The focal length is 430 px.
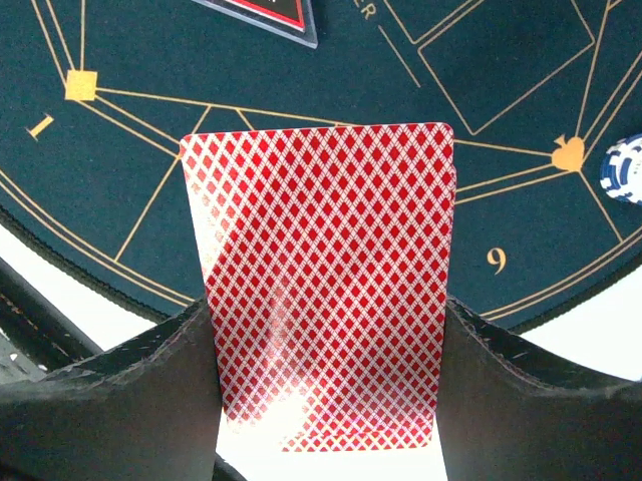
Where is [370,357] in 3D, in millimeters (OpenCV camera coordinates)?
(13, 31, 116)

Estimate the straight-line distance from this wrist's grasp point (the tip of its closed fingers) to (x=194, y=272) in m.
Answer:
0.14

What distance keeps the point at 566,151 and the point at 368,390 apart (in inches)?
8.63

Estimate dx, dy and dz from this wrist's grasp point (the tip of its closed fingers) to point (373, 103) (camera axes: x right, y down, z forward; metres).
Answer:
(0.028, -0.097, 0.100)

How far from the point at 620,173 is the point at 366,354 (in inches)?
9.02

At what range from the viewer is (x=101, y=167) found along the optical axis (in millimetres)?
250

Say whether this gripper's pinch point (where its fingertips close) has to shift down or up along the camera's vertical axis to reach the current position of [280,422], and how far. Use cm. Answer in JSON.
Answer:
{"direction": "down", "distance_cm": 3.4}

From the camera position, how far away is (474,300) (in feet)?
0.91

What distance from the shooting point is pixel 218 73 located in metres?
0.24

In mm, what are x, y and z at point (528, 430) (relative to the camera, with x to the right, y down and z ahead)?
(30, 28, 62)

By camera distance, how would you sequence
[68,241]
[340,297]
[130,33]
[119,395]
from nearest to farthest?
[119,395], [340,297], [130,33], [68,241]

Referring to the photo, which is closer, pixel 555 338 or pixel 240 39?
pixel 240 39

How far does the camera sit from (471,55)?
0.808 ft

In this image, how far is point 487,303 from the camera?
0.28 metres

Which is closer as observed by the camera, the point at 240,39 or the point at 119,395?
the point at 119,395

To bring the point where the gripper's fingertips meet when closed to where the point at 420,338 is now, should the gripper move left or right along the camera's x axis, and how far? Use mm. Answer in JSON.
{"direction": "right", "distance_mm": 24}

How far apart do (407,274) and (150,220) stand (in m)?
0.19

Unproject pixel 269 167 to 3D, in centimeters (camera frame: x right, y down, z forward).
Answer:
(-1.2, -1.7, 10.0)

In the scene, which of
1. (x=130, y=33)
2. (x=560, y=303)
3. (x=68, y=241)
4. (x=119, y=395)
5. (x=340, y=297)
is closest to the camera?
(x=119, y=395)

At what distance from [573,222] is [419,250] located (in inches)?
8.44

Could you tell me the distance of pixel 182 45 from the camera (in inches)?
9.34

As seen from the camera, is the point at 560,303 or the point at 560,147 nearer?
the point at 560,147

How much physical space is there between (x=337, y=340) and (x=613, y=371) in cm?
28.4

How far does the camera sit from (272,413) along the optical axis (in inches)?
4.83

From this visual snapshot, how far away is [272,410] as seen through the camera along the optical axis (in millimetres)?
122

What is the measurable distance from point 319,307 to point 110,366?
5.0cm

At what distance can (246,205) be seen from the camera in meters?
0.10
